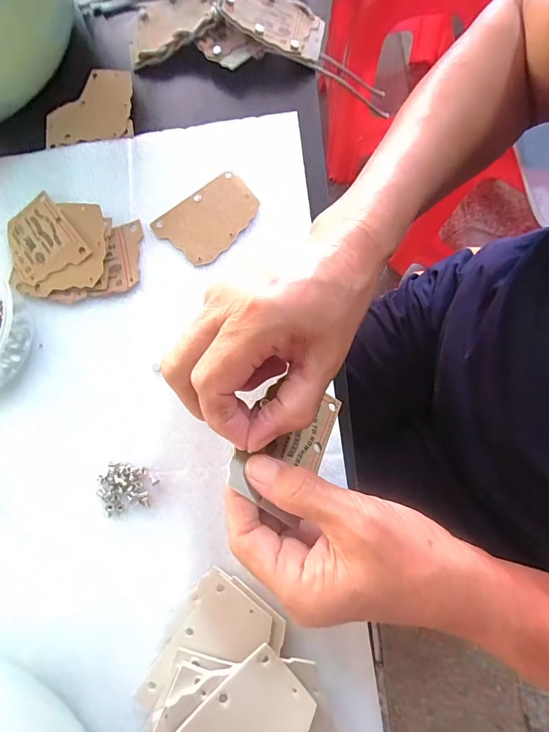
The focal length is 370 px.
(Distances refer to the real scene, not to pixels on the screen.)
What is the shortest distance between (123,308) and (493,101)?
0.937 ft

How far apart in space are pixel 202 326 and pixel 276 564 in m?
0.117

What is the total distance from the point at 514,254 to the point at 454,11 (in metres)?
0.722

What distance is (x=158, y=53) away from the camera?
0.328 meters

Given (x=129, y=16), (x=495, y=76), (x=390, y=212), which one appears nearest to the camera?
(x=390, y=212)

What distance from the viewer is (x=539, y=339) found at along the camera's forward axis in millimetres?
256

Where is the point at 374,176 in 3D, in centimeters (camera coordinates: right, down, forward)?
(6.2, -11.8, 22.9)

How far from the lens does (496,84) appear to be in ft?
0.750

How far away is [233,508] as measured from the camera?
18.9 cm

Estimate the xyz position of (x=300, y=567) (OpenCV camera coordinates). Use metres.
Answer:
(0.012, 0.094, 0.171)

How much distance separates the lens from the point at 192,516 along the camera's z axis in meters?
0.247

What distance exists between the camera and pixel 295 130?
0.296m

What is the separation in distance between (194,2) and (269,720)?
1.737 feet

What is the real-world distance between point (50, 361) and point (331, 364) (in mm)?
218

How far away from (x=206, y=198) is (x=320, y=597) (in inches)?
10.87

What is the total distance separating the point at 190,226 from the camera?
285mm

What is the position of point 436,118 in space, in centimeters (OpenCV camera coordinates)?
(10.0, -15.2, 22.7)

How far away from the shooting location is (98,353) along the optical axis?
10.97 inches

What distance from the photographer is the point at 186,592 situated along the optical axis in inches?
9.22

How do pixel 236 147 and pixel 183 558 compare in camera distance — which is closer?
pixel 183 558

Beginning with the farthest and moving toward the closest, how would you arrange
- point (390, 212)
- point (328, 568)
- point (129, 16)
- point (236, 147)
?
point (129, 16)
point (236, 147)
point (390, 212)
point (328, 568)

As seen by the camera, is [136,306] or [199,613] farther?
[136,306]
